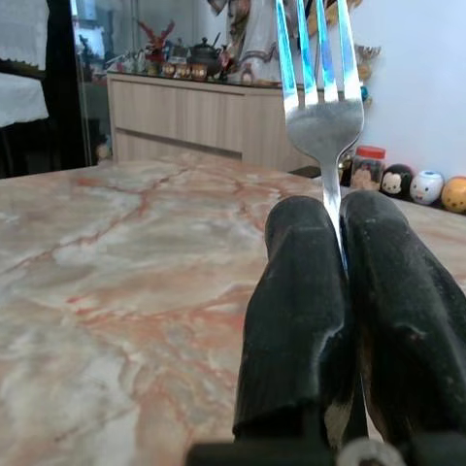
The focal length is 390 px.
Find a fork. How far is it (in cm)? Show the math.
Pixel: (324, 128)
Edges: (286, 130), (363, 121)
Apparent size = √((363 − 286)² + (130 − 121)²) = 78 px
True size ≈ 2.1 cm
Distance = focal length × true size ÷ apparent size = 390 × 2.1 ÷ 78 = 10.5 cm
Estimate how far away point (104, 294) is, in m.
0.356
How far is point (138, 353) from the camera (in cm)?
28.7
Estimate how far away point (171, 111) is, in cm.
113.2
